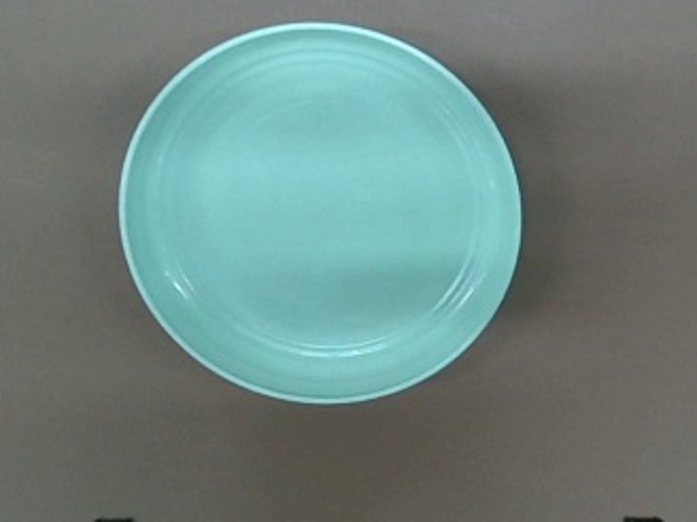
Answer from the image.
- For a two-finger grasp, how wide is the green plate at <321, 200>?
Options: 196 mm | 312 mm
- 196 mm
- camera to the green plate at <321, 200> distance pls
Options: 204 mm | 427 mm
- 427 mm
